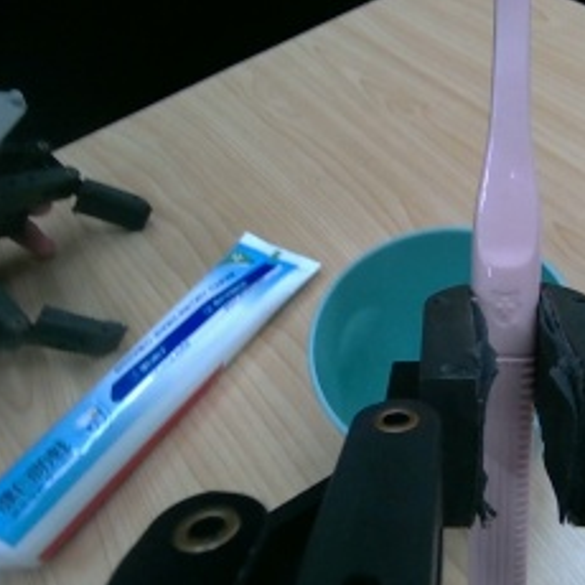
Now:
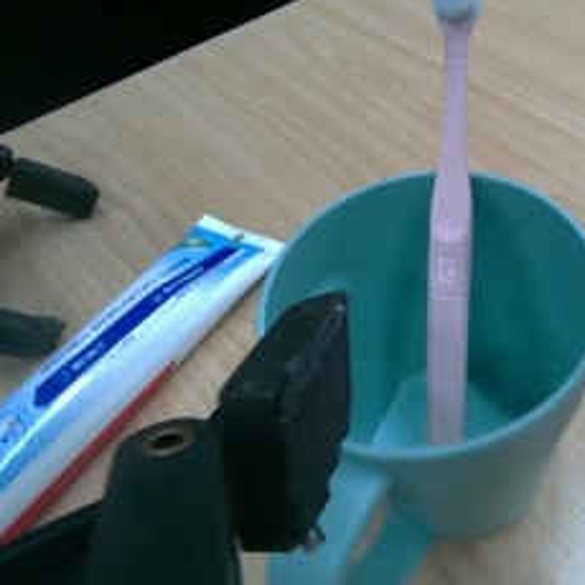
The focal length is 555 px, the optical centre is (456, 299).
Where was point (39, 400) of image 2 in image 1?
[115, 395]
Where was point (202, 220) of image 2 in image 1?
[244, 237]
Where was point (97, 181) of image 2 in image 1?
[150, 197]
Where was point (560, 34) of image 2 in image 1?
[570, 66]
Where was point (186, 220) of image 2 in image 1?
[229, 235]
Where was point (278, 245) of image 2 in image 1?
[311, 263]
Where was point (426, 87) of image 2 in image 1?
[444, 115]
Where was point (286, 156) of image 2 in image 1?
[317, 178]
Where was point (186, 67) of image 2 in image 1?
[226, 87]
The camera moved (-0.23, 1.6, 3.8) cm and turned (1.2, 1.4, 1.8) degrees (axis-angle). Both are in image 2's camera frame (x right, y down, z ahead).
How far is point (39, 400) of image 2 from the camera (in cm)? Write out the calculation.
Match in image 1: (115, 395)
Lens distortion: small
Corrected for the turn = (115, 395) rotated by (-1.2, -1.4, -1.8) degrees = (98, 420)
Parallax in x = 98 - 39 = 59 px
Pixels from centre = 98 - 456 = -358 px
Depth = (focal length * move right - pixels from centre * move ahead) / parallax = (555 * (-0.23) - (-358) * 3.8) / 59 = (-127.65 - (-1360.4)) / 59 = 1232.75 / 59 = 20.9 cm
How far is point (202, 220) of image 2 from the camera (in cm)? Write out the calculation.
Match in image 1: (244, 237)
Lens distortion: small
Corrected for the turn = (244, 237) rotated by (-1.2, -1.4, -1.8) degrees = (227, 255)
Parallax in y = 255 - 220 = 35 px
Pixels from centre = 255 - 299 = -44 px
Depth = (focal length * move down - pixels from centre * move ahead) / parallax = (555 * 1.6 - (-44) * 3.8) / 35 = (888 - (-167.2)) / 35 = 1055.2 / 35 = 30.1 cm
